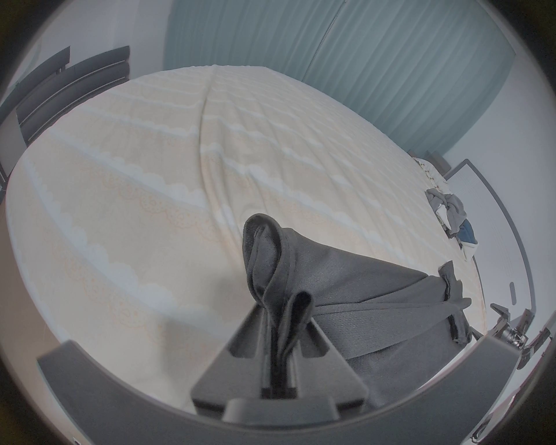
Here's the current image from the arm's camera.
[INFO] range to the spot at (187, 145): 0.143 meters
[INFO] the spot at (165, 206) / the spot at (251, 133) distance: 0.158 meters
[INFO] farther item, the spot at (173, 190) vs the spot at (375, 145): the spot at (375, 145)
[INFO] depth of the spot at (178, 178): 0.120 meters
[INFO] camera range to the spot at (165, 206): 0.104 meters
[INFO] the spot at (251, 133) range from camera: 0.198 meters
